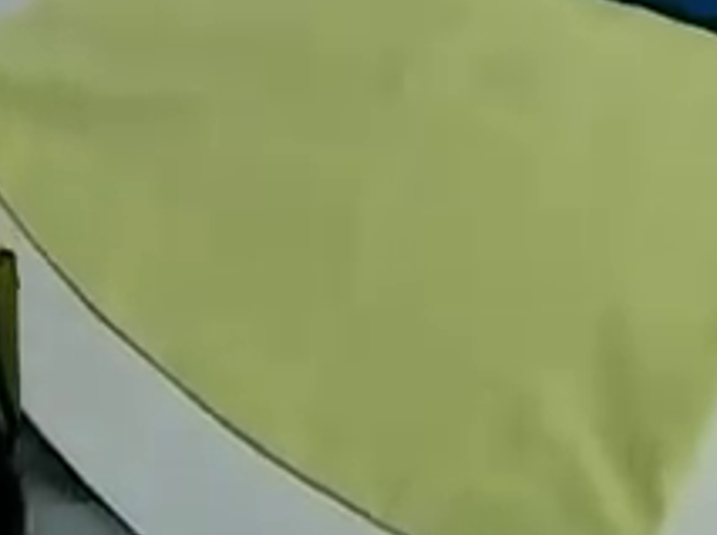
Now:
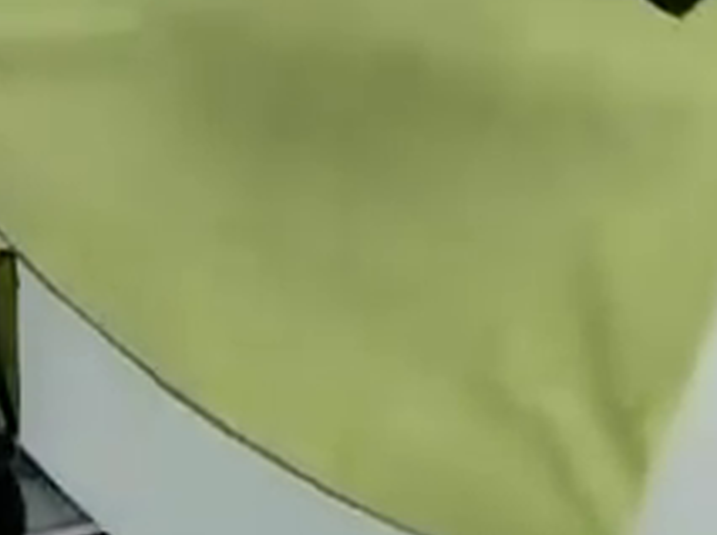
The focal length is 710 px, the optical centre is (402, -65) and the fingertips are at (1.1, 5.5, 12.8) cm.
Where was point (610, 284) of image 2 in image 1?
[630, 328]
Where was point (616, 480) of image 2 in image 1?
[634, 512]
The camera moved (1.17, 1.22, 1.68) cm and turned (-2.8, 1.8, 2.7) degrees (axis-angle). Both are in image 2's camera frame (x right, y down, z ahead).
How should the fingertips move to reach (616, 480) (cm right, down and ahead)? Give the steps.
In image 1: (634, 512)
Lens distortion: too large to triangulate
Depth ≈ 14.1 cm
Right of the camera ≈ 5.7 cm
Down from the camera ≈ 14.5 cm
Offset = (right, down, depth) - fingertips = (5.7, 14.5, 14.1) - (1.1, 5.5, 12.8) = (4.6, 9.0, 1.3) cm
Between the fingers? no
